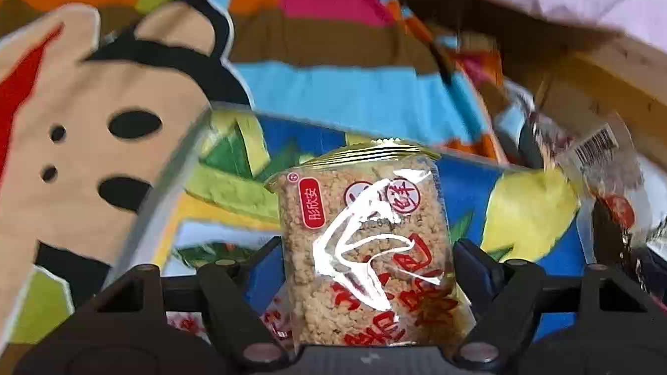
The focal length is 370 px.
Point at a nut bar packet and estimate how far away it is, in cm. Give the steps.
Position in the image: (367, 249)
Opposite edges: (285, 267), (449, 238)
Apparent size = √((449 - 285)² + (267 - 238)²) = 167 px
Physical size ≈ 6.5 cm
Depth = focal length · physical size / apparent size = 370 · 6.5 / 167 = 14.4 cm
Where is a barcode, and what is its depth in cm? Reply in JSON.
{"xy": [594, 150], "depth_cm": 41.1}
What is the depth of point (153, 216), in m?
0.210
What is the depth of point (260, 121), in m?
0.301
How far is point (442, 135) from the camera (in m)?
0.380
